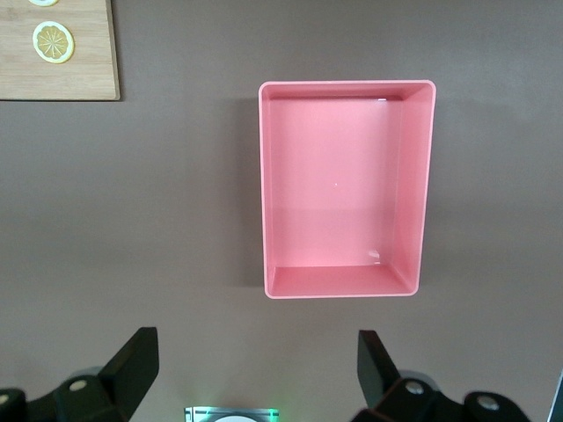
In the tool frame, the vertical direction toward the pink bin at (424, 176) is up.
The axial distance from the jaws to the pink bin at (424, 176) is 0.335 meters.
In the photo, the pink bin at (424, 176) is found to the right of the gripper.
